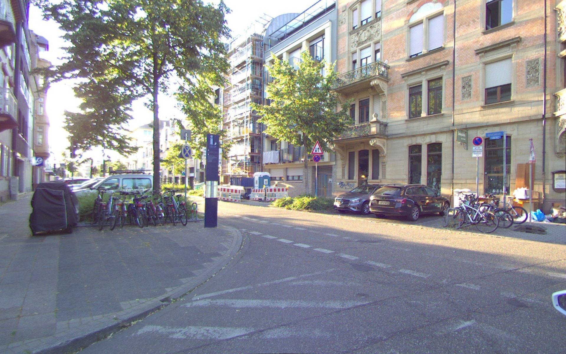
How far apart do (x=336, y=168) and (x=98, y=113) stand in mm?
16603

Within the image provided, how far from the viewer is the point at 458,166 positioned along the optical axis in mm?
16046

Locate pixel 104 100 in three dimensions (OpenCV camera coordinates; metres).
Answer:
(-7.06, -2.95, 11.33)

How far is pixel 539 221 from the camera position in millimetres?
11348

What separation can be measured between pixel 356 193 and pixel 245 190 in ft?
45.9

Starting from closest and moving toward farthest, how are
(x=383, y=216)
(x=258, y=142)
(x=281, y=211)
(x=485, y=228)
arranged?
(x=485, y=228)
(x=383, y=216)
(x=281, y=211)
(x=258, y=142)

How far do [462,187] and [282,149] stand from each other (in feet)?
54.3

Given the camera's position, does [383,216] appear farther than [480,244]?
Yes

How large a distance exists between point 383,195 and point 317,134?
19.9 ft

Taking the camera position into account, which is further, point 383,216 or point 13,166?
point 13,166

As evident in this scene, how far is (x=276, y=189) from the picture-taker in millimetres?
23724

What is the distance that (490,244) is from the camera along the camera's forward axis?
7253mm

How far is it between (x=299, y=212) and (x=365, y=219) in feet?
11.1

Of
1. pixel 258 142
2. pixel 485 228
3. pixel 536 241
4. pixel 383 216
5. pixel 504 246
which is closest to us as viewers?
pixel 504 246

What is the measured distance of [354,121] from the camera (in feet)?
71.9

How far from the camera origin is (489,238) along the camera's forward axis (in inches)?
327

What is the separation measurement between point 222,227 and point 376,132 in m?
13.7

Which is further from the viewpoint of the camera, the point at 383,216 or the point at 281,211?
the point at 281,211

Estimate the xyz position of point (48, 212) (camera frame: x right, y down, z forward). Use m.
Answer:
(-5.62, 0.76, 6.88)

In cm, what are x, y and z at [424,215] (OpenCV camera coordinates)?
(618, 153, 1288)

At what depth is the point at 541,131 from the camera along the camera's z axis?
43.5 feet

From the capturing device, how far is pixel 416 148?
2171 centimetres

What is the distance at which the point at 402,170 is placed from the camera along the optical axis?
740 inches
